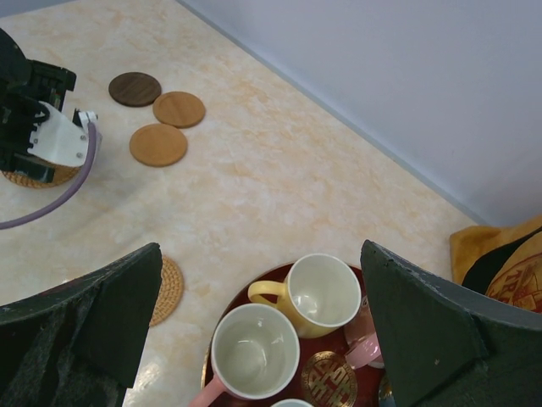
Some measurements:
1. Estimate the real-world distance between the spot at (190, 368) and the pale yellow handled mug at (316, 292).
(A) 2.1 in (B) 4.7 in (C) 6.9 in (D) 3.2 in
C
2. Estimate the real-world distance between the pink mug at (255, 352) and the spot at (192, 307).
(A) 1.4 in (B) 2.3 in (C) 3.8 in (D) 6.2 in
C
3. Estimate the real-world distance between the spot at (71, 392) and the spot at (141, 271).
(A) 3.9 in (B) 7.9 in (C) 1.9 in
C
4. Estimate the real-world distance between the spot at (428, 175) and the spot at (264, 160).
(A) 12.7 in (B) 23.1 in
A
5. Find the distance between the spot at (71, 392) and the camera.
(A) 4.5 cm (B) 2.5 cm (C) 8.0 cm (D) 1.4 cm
C
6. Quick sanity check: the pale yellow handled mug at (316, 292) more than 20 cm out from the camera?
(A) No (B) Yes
B
